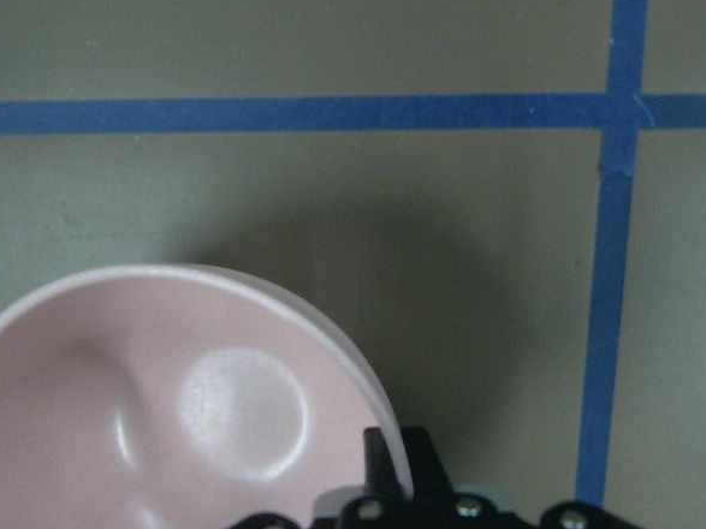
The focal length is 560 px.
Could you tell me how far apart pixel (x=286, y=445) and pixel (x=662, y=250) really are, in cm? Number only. 13.8
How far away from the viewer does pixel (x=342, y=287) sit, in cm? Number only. 18.0
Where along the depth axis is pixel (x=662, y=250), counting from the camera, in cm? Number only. 17.4
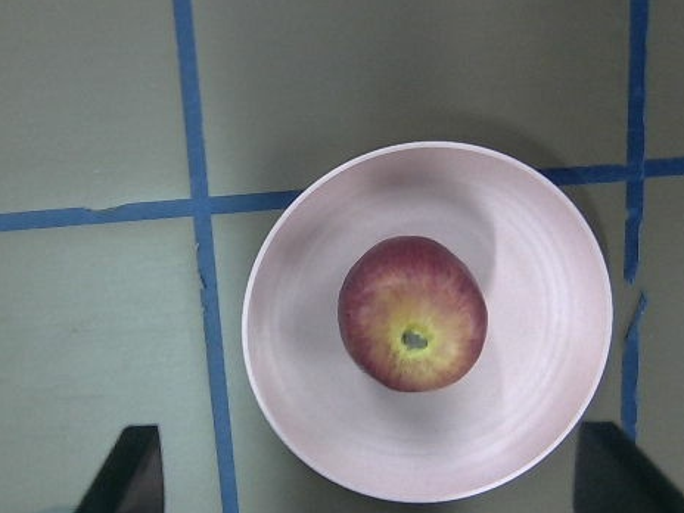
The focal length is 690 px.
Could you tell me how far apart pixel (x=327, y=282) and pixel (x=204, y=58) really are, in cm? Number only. 13.7
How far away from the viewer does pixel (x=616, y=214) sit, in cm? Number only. 38.9
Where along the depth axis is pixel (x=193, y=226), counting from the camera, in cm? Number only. 38.1
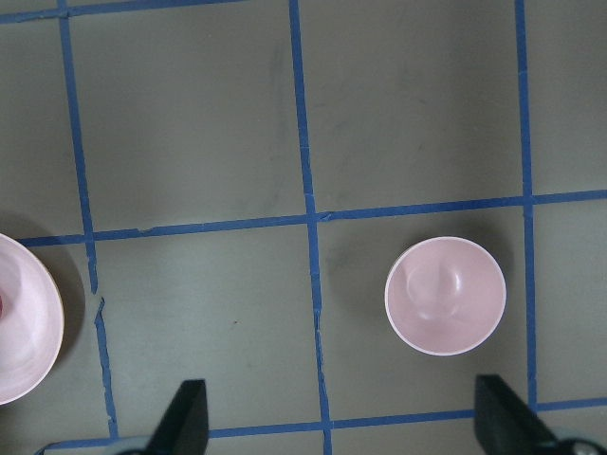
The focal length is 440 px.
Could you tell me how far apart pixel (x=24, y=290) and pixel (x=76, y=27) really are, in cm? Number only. 28.9
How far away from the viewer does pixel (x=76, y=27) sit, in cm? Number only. 46.3
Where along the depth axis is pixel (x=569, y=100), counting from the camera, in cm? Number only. 47.1
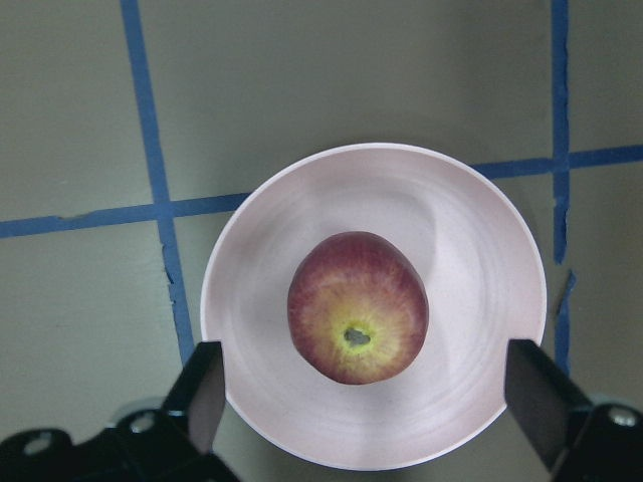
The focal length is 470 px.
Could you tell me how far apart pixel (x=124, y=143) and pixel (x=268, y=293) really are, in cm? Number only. 12.0
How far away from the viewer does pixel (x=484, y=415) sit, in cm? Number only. 28.3
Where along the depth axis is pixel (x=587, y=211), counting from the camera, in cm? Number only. 28.2
